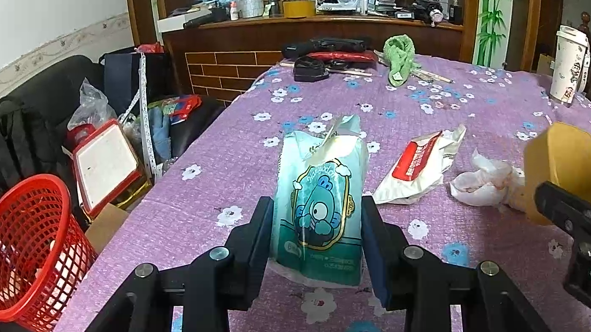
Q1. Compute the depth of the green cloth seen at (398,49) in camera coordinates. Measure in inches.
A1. Somewhere near 20.4 inches.

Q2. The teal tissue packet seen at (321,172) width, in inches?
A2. My estimate is 1.5 inches.

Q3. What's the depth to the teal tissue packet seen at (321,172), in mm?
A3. 114 millimetres.

